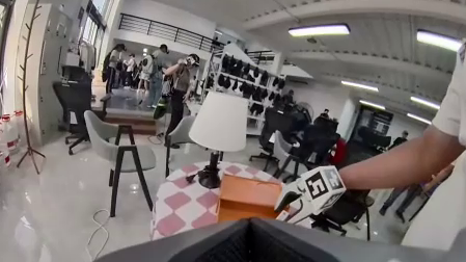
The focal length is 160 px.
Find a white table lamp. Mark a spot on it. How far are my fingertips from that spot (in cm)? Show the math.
Where the fingertips would meet: pixel (254, 215), depth: about 11.0 cm
White table lamp: pixel (221, 122), depth: about 51.8 cm
Forward = object depth - fingertip depth = 51.8 - 11.0 = 40.8 cm
Right of the fingertips: about -8.3 cm
Down from the fingertips: about -12.4 cm
Total distance = sqrt(forward^2 + right^2 + down^2) = sqrt(40.8^2 + (-8.3)^2 + (-12.4)^2) = 43.4 cm
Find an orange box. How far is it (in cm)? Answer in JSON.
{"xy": [244, 198], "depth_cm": 50.5}
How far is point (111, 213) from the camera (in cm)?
95.0
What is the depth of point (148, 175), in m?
1.677
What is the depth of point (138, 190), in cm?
134.2
